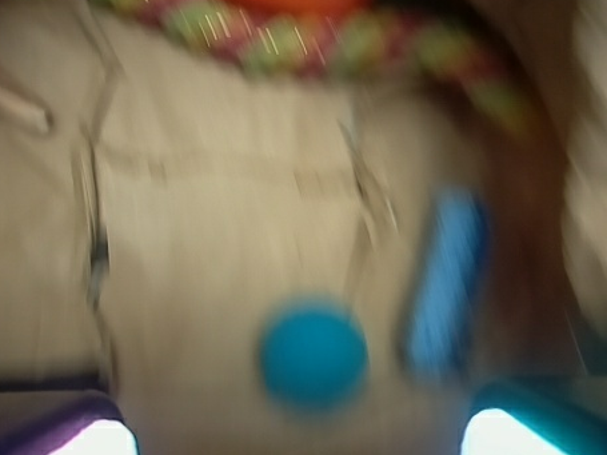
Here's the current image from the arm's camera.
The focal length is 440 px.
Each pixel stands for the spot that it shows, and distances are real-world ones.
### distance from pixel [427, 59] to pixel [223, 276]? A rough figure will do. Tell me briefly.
approx 11 cm

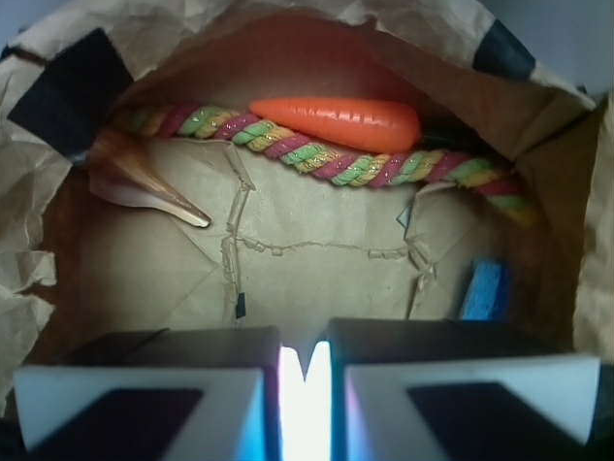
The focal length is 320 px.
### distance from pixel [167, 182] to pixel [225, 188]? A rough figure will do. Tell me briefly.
approx 3 cm

